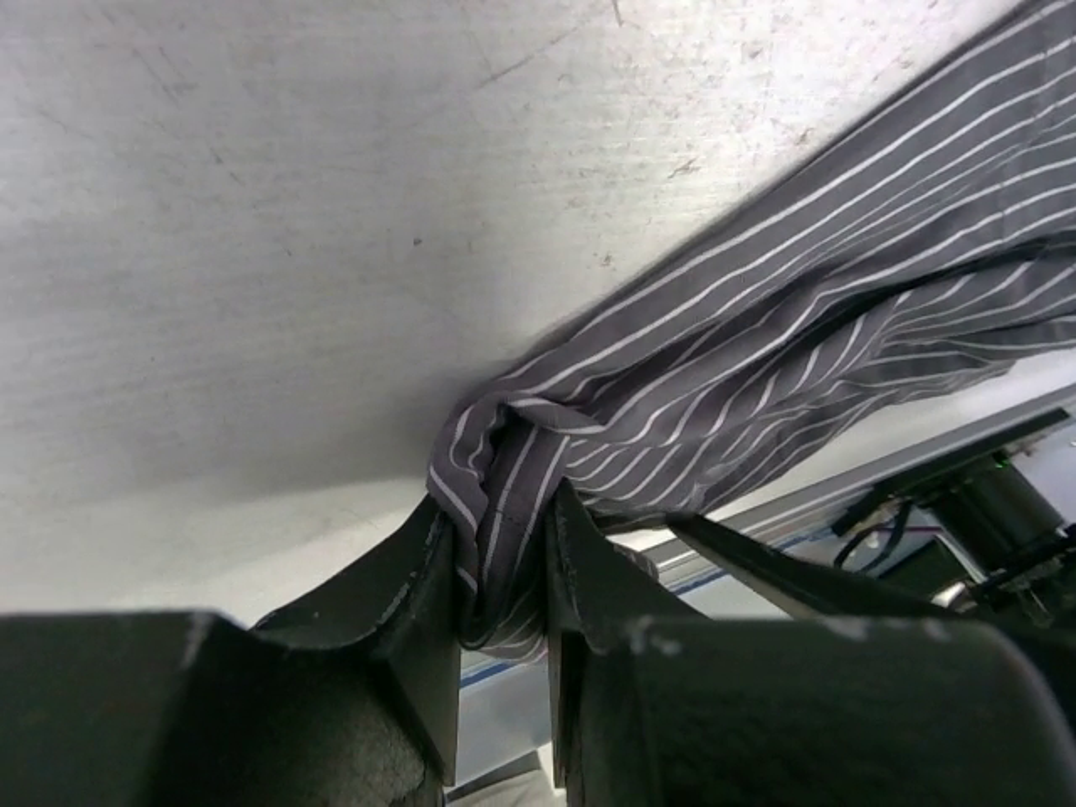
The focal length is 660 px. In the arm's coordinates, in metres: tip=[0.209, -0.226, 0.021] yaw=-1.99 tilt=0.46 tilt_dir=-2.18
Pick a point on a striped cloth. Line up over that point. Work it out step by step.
Striped cloth: pixel (898, 269)
Spot straight below the gripper: (493, 449)
Error right in the picture ≈ 0.095 m
Error up in the picture ≈ 0.029 m
Picture right, in the arm's axes = (cos(yaw), sin(yaw)) = (cos(-1.99), sin(-1.99)) = (-0.407, -0.913)
Picture up, in the arm's axes = (-sin(yaw), cos(yaw)) = (0.913, -0.407)
Move = error right × picture right + error up × picture up = 0.095 × (-0.407, -0.913) + 0.029 × (0.913, -0.407) = (-0.012, -0.099) m
Goal = tip + move = (0.209, -0.226) + (-0.012, -0.099) = (0.197, -0.325) m
Distance to move = √((-0.012)² + (-0.099)²) = 0.100 m
Lined up before moving (within 0.02 m)? 0.100 ≥ 0.02, so no
